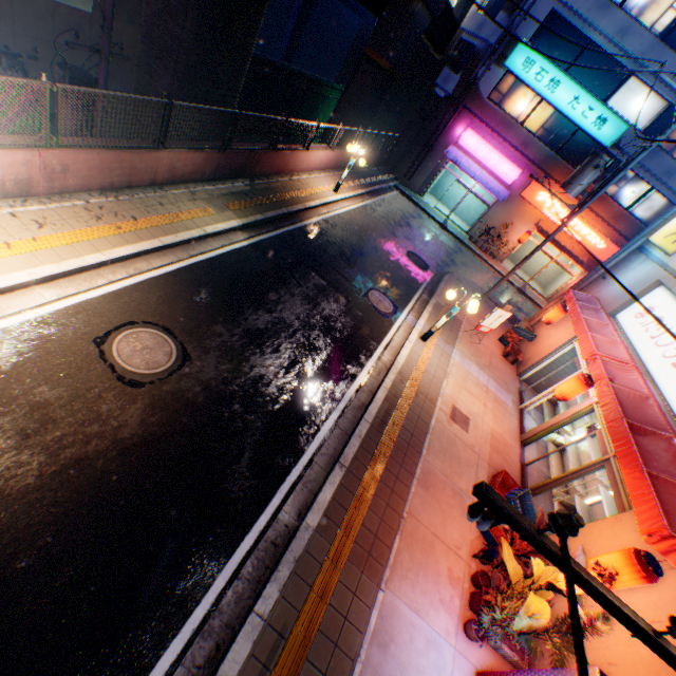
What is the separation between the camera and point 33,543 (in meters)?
4.02

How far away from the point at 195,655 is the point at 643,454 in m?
7.58

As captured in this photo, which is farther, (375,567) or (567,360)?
(567,360)

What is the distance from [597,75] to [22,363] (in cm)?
2812

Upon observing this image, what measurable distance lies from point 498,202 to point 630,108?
25.3 ft

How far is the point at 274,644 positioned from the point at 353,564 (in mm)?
1625

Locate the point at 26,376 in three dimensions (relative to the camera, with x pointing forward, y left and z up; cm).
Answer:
(507, 467, -58)

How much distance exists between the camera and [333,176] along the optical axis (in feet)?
58.1

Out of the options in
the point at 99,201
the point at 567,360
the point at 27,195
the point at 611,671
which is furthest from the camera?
the point at 567,360

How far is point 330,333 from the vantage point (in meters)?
9.54

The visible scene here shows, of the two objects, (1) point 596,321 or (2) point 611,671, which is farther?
(1) point 596,321

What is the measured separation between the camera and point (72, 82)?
8461mm

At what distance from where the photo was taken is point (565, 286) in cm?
2373

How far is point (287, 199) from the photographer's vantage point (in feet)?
43.1

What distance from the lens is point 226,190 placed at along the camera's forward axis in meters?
11.1

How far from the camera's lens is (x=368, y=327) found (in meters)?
10.7

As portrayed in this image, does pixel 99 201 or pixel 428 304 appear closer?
pixel 99 201

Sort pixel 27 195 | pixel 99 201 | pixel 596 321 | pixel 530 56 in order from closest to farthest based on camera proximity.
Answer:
pixel 27 195
pixel 99 201
pixel 596 321
pixel 530 56

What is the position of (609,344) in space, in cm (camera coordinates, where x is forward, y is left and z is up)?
(940, -756, -19)

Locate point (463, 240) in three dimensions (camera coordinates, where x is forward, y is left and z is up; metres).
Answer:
(23.58, -8.73, 6.82)

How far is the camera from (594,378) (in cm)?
804

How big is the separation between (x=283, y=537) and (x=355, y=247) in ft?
36.7

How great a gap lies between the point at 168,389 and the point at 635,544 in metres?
8.53
